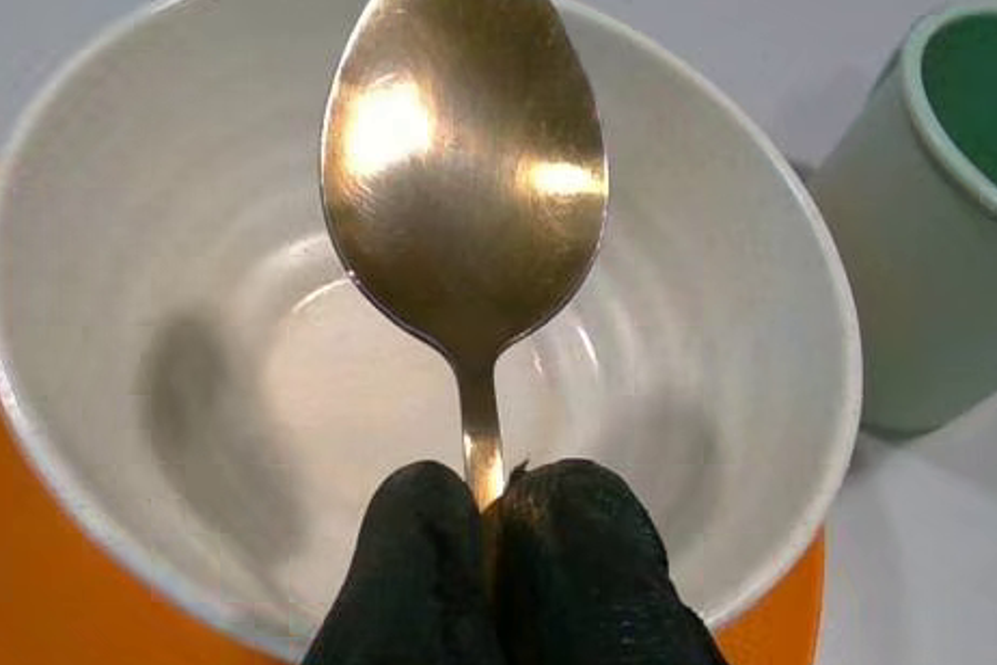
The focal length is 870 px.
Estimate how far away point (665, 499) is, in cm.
18.7
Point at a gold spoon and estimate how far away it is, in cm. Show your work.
Position in the image: (469, 152)
Edges: (351, 277), (602, 151)
Span in pixels = √((602 - 351)² + (277 - 151)²) = 281 px
Real span ≈ 4.0 cm
Depth = focal length × real span / span in pixels = 870 × 4.0 / 281 = 12.4 cm
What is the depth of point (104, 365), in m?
0.174
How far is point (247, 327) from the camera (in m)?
0.206
